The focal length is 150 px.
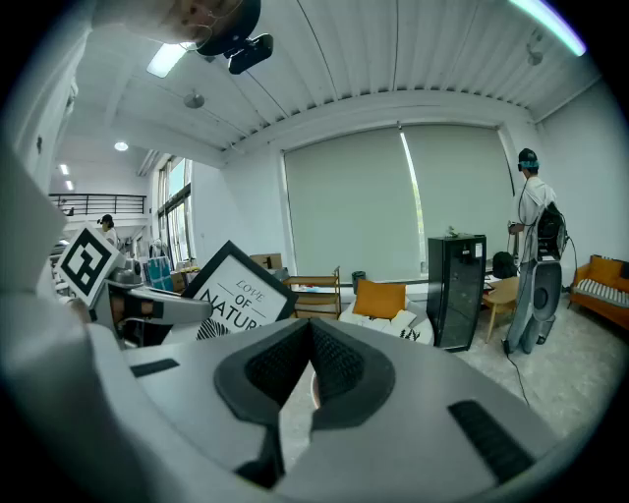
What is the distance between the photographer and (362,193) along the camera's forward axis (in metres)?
1.753

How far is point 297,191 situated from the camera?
203.0 centimetres

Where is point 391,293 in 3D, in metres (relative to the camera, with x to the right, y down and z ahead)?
(0.817, 0.479, 1.424)

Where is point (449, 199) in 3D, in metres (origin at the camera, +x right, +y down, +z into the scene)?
(1.662, -0.588, 1.398)

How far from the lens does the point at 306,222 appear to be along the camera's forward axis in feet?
6.692

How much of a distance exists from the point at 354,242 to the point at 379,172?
94.5 centimetres

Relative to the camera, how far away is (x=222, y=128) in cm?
154.9

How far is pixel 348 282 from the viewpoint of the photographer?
1950mm

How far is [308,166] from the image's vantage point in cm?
193.7

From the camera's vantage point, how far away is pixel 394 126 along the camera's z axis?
1486mm

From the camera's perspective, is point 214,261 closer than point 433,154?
Yes

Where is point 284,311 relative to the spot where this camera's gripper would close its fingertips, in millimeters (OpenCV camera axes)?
(-39, 46, 110)

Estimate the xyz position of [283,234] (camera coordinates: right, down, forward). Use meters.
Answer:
(-0.410, -0.182, 1.965)

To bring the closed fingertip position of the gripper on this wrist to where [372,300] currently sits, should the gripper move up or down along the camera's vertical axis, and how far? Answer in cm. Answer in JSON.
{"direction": "down", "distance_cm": 49.6}

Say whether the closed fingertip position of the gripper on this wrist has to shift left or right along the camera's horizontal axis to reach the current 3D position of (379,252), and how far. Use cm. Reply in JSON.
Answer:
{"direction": "right", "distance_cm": 83.2}

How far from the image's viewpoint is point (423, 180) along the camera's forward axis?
1.482 m

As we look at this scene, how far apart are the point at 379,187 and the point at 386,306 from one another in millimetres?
1381

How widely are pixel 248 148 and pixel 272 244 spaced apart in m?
1.550

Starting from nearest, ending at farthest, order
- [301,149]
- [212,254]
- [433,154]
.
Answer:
[433,154]
[301,149]
[212,254]

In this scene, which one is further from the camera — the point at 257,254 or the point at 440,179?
the point at 257,254

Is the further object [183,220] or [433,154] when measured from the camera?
[183,220]

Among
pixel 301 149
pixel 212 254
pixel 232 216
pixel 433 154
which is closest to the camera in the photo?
pixel 433 154

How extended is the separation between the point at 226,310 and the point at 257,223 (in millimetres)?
2086

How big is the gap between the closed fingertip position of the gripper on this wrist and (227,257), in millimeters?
163

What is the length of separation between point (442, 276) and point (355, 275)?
957mm

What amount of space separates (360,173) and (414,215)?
85.2 cm

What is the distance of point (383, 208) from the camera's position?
1.692 metres
